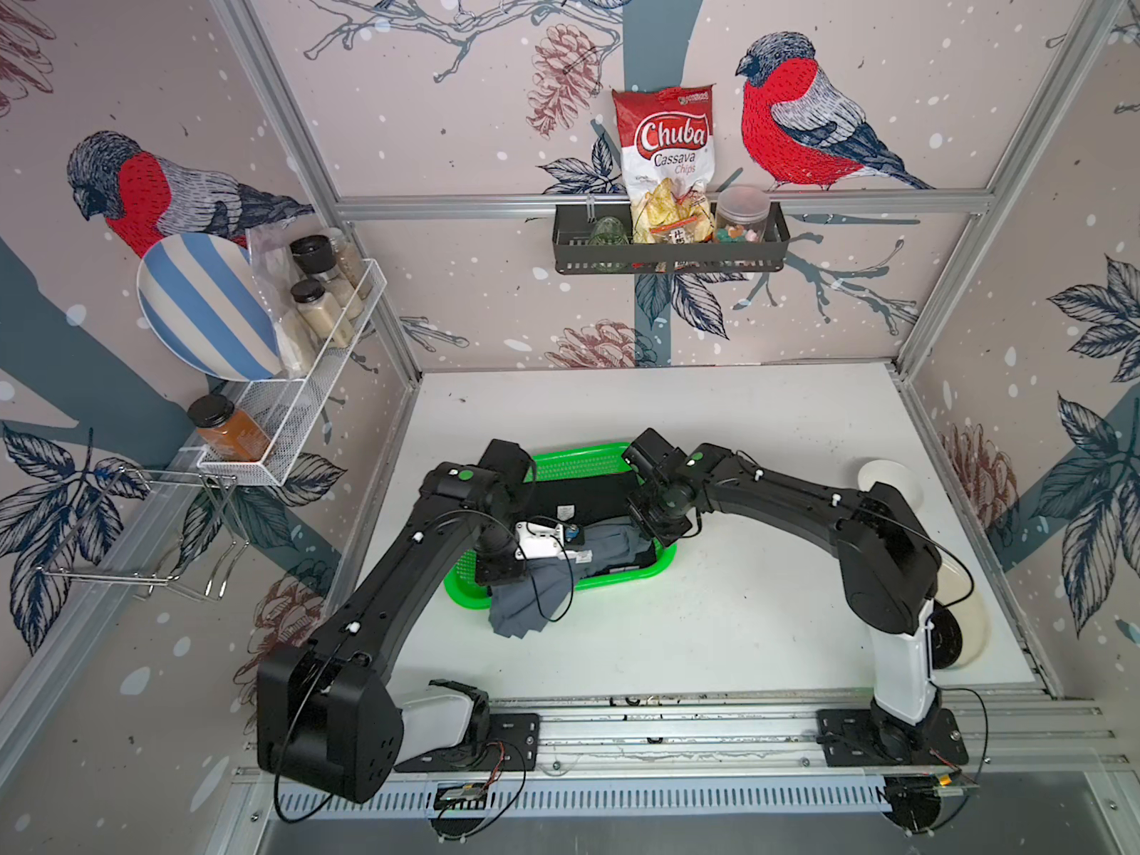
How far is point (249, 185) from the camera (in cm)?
77.4
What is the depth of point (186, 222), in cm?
67.6
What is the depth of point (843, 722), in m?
0.755
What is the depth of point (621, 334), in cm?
122.5
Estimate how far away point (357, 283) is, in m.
0.867
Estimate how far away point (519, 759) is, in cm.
72.8
